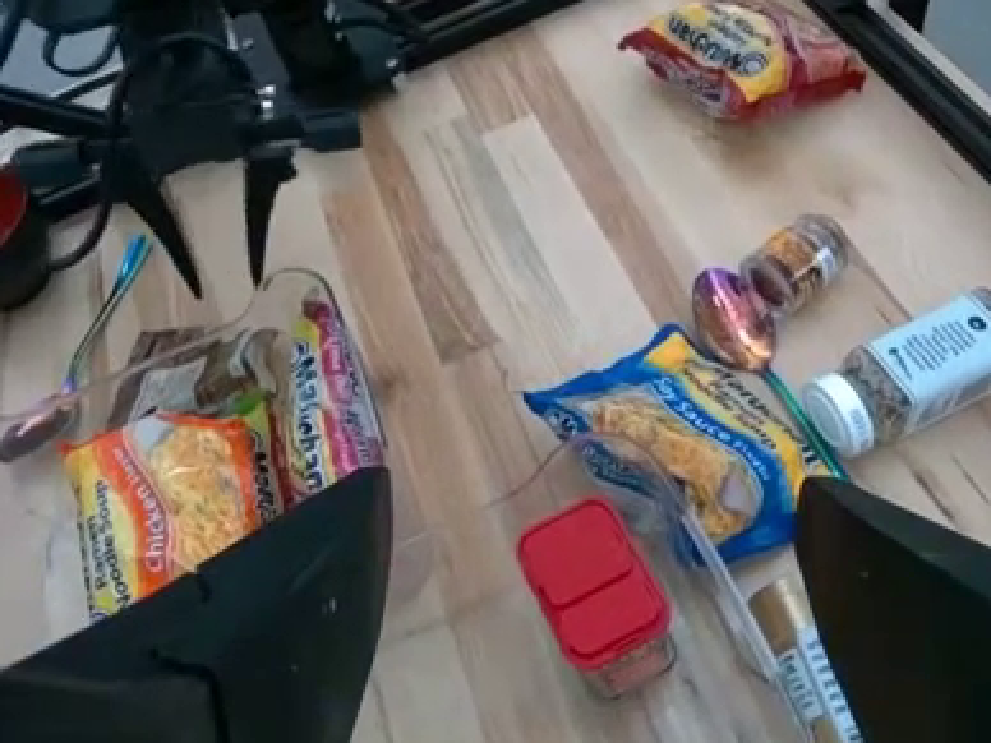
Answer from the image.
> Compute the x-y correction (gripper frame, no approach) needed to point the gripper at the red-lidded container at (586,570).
1.6 cm to the right, then 14.9 cm down
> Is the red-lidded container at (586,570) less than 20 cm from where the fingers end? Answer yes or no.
no
